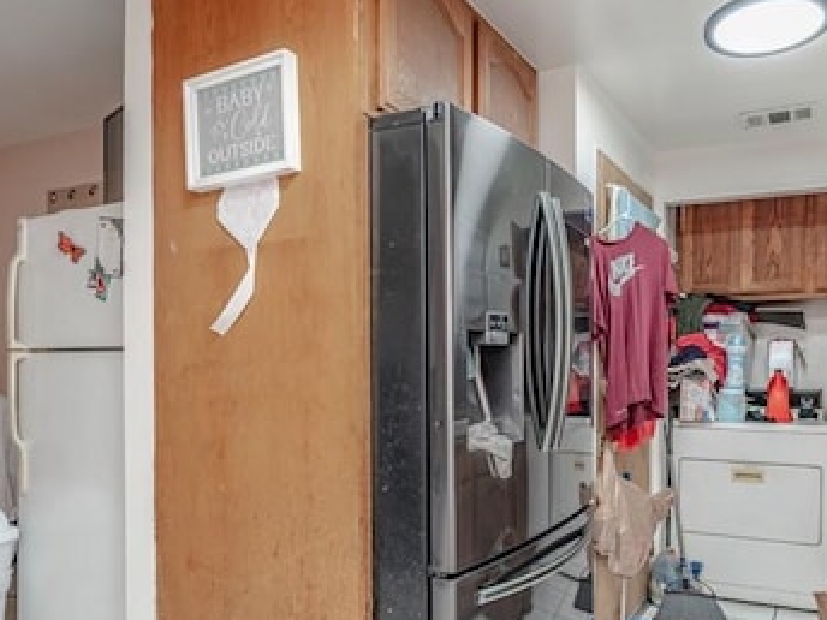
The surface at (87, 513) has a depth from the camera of two hundred twenty-seven centimetres.
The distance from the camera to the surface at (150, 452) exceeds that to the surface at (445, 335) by thirty-four centimetres.
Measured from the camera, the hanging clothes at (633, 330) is two hundred forty-eight centimetres away.
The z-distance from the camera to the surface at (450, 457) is one hundred sixty-six centimetres.
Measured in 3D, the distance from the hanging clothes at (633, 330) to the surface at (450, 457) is one hundred two centimetres.
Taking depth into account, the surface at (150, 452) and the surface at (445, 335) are eighty-nine centimetres apart.
